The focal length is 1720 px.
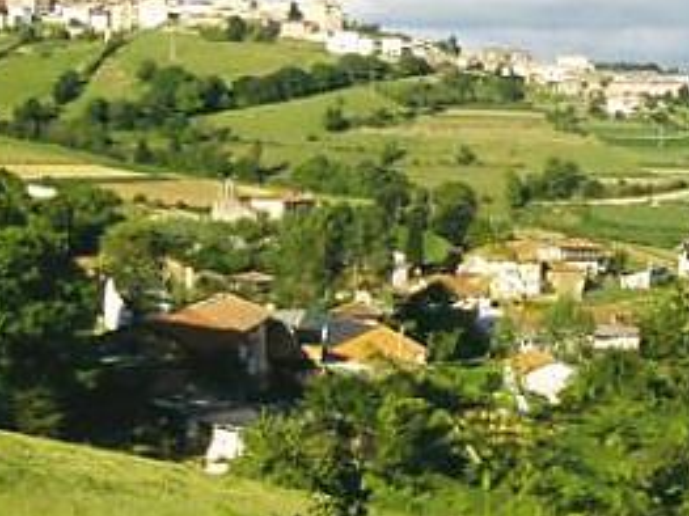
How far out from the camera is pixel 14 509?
1653 centimetres

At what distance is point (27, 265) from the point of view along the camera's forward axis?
50.4 m

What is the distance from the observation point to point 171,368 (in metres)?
73.3

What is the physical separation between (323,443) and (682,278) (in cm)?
402

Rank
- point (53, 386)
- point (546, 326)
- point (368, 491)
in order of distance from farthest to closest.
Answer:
point (546, 326)
point (53, 386)
point (368, 491)

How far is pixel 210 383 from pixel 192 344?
2916 millimetres

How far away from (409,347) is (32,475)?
49.4 metres

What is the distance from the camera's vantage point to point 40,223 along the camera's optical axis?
52788 mm

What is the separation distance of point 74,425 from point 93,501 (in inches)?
1386

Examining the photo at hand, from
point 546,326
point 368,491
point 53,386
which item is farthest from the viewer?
point 546,326

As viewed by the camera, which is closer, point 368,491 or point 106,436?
point 368,491

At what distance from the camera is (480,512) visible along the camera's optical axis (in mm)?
6146

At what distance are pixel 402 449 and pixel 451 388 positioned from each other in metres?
0.49

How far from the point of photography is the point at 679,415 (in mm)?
7893

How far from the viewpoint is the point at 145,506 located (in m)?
19.5

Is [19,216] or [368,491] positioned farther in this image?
[19,216]

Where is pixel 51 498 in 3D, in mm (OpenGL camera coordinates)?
(-3233, -2656, -18748)

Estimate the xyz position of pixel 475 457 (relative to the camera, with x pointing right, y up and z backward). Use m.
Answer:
(0.53, -0.81, -6.99)

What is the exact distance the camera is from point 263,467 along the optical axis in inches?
1547

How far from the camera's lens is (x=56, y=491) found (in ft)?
66.1

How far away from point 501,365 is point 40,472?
14.8 metres

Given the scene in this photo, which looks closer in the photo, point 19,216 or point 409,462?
point 409,462

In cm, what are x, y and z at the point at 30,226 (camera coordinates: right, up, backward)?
(-963, 96, -5218)
